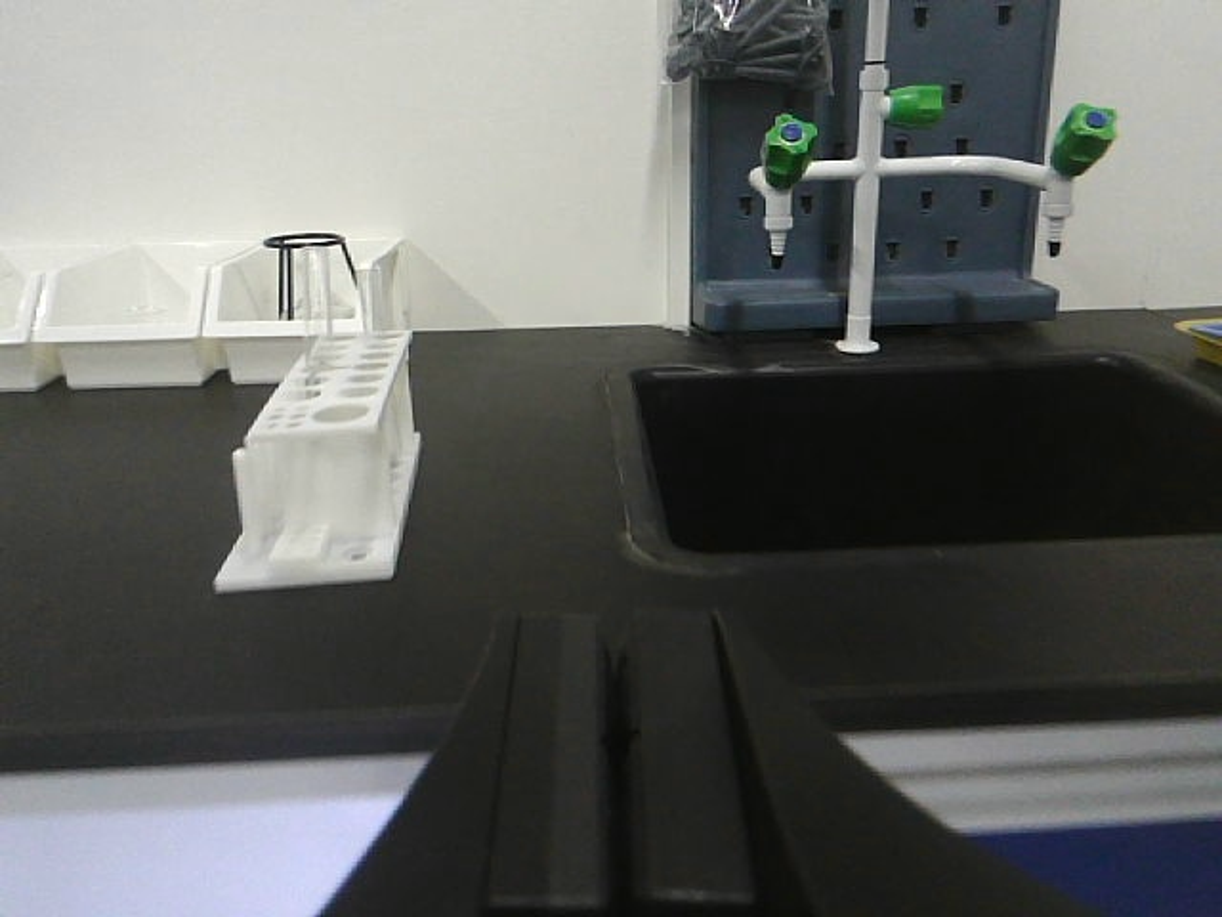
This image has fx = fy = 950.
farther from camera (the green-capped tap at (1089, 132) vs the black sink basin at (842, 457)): black sink basin
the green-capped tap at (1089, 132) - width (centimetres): 4.1
